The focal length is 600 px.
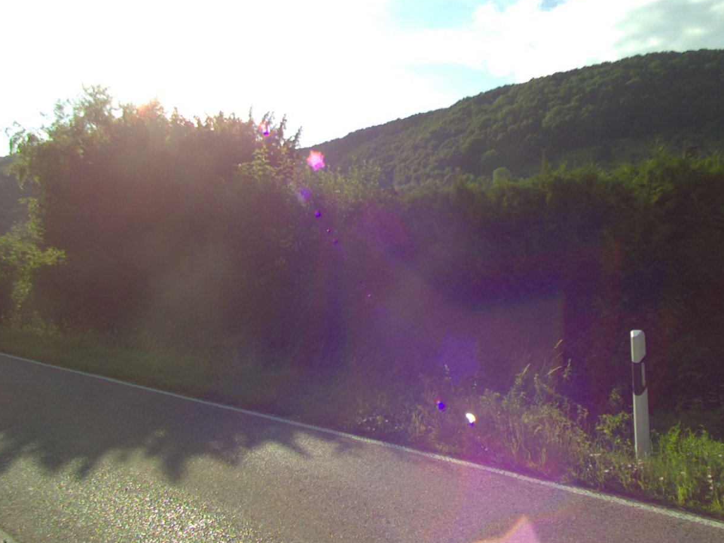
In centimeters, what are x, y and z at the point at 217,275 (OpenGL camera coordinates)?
(-329, -10, -1351)

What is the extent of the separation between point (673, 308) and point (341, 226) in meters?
7.02

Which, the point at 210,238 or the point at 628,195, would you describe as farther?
the point at 210,238

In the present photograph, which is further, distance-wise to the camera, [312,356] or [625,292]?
[312,356]

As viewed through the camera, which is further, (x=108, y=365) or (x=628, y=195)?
(x=108, y=365)

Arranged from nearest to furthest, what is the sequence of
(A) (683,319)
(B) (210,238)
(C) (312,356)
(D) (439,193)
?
(A) (683,319) → (D) (439,193) → (C) (312,356) → (B) (210,238)

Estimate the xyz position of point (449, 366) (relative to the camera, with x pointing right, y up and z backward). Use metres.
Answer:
(1.54, -1.63, -10.59)

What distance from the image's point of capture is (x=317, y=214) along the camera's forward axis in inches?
465

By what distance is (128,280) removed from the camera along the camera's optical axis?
16.7 m

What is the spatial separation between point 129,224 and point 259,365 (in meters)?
7.75

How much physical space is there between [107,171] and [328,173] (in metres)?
7.55

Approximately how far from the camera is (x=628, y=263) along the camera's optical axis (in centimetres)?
828

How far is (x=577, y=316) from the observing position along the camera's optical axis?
921 centimetres

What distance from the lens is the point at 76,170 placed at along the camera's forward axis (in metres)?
17.1

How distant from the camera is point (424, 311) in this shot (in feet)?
36.1

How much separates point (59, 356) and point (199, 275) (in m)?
4.95

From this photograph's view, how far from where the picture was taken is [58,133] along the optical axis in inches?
821

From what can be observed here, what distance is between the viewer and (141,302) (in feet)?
56.7

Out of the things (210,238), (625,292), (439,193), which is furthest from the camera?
(210,238)

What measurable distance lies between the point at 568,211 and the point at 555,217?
0.23 m

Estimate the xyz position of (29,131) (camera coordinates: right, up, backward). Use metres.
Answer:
(-13.81, 5.67, -24.40)

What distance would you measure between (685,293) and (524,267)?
226 cm

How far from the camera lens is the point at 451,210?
10.4m
